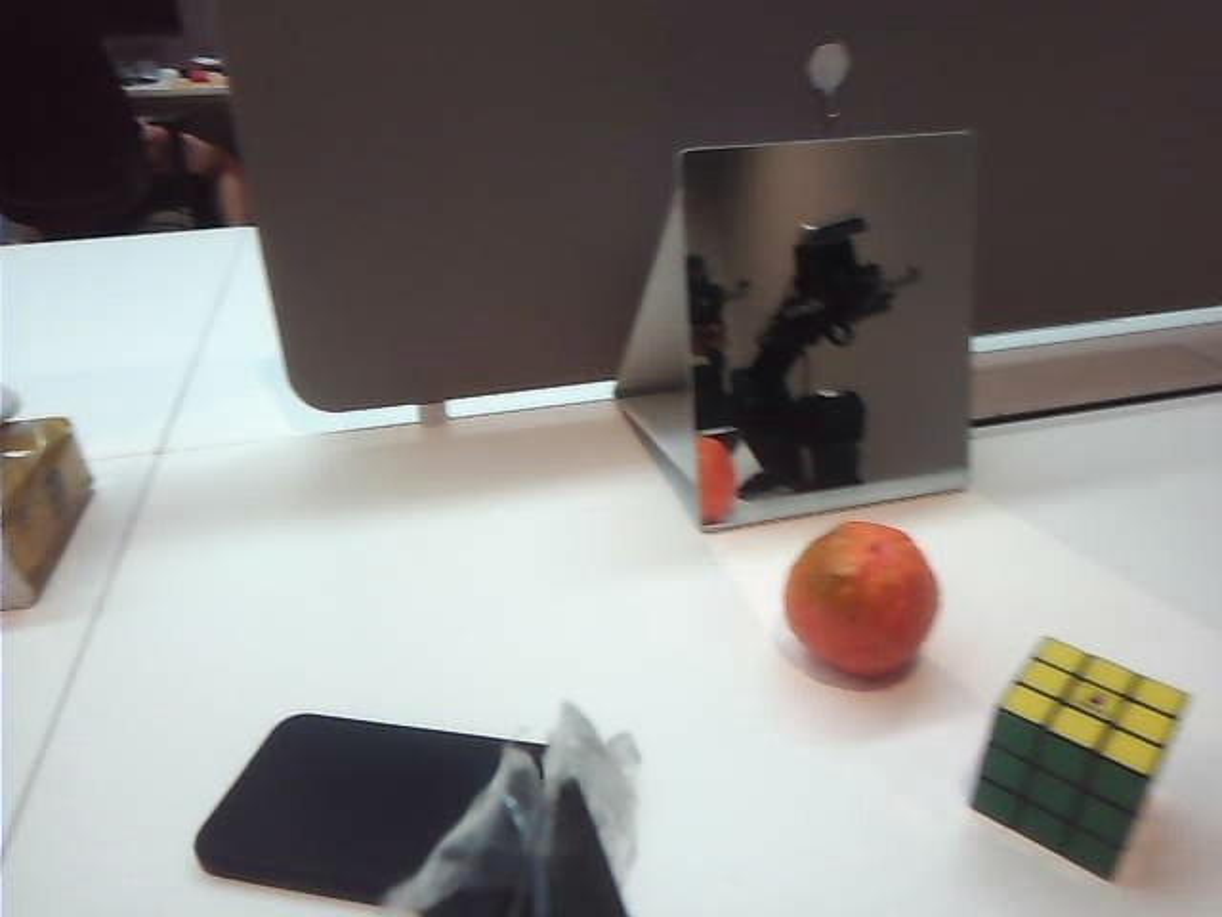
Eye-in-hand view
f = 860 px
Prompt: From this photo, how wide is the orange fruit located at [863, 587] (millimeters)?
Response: 70 mm.

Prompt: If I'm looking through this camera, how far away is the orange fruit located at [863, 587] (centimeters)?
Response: 40.5 cm.

